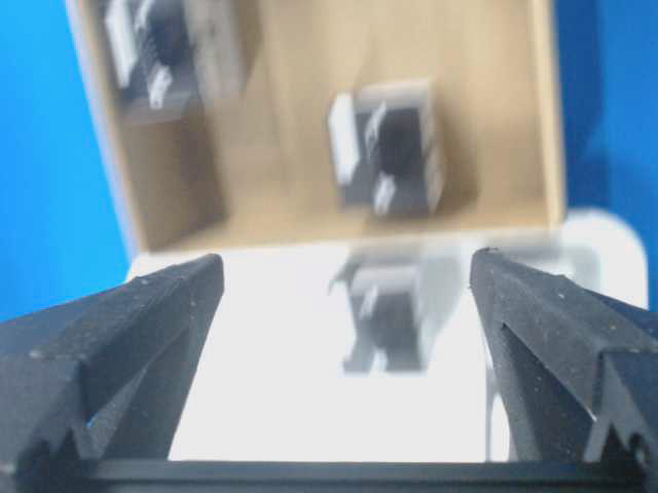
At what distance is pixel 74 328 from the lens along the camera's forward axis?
0.100 m

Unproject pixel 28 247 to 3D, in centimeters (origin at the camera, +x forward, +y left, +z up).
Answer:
(46.4, 20.6, 0.6)

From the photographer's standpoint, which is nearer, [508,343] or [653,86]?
[508,343]

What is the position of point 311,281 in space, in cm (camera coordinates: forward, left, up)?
(42.0, 0.9, -1.7)

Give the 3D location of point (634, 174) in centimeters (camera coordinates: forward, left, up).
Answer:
(35.2, -16.3, 4.3)

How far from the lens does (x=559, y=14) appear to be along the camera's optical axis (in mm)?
337

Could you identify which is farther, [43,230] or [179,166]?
[43,230]

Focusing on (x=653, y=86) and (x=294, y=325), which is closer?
(x=653, y=86)

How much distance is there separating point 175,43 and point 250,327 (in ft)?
0.616

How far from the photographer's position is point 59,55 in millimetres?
412

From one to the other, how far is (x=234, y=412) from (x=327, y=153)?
0.643 ft

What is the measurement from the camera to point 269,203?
1.343 ft

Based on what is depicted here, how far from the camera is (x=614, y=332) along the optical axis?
3.86 inches

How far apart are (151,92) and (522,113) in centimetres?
19.6

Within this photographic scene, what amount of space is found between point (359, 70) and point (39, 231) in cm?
24.7

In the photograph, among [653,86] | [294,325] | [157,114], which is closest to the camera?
[653,86]

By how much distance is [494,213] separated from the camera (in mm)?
344

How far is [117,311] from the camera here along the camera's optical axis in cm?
10.9

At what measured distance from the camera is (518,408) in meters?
0.134

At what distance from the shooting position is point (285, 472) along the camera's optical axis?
0.076m

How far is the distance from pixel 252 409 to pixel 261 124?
0.196 meters

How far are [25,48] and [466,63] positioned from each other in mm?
270

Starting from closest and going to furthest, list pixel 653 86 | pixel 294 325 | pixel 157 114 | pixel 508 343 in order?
pixel 508 343 → pixel 653 86 → pixel 157 114 → pixel 294 325
